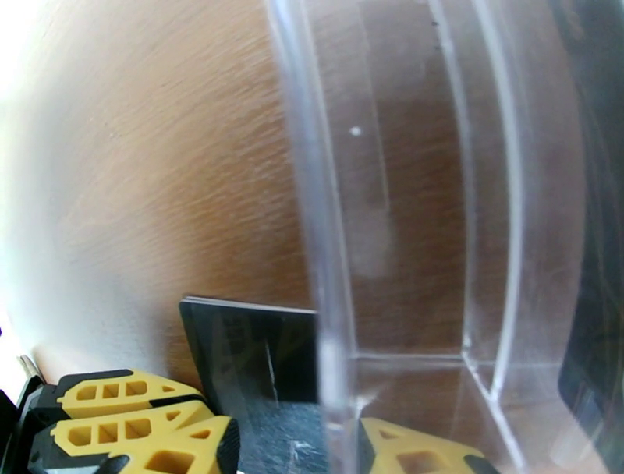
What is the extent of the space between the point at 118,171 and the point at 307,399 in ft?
0.315

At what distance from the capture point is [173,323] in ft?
0.352

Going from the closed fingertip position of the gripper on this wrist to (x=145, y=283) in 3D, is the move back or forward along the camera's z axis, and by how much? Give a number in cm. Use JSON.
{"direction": "forward", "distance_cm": 1.8}

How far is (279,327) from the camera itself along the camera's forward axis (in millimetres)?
84

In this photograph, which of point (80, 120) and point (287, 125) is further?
point (80, 120)

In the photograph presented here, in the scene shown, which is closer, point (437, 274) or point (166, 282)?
point (437, 274)

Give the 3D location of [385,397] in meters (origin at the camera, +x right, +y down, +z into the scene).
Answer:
(0.021, 0.035, 0.078)

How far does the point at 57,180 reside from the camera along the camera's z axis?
4.83 inches

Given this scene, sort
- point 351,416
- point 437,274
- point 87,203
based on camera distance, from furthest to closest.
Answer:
point 87,203 → point 351,416 → point 437,274

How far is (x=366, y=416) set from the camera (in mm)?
83

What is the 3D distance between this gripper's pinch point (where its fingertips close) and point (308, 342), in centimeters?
2.9

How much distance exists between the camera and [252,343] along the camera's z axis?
0.090 meters

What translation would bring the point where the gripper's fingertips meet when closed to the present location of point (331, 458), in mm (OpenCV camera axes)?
(6, 17, 4)

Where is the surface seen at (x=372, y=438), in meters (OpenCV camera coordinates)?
(0.017, 0.045, 0.073)

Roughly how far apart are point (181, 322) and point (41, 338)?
0.932 feet

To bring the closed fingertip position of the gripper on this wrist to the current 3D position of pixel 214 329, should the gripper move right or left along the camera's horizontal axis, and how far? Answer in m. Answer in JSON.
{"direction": "left", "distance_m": 0.030}

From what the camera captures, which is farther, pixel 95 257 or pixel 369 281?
pixel 95 257

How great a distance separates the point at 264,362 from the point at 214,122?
0.066 metres

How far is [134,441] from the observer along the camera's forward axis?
66 millimetres

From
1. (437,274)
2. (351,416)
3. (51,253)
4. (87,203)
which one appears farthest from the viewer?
(51,253)

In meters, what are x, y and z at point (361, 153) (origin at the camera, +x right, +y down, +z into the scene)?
(0.011, -0.021, 0.061)

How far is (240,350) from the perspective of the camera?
3.66 inches

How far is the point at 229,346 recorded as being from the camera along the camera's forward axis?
0.095m

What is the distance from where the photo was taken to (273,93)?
0.211 ft

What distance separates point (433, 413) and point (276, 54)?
94mm

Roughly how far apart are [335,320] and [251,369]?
3.4 centimetres

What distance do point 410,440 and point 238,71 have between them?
0.323 ft
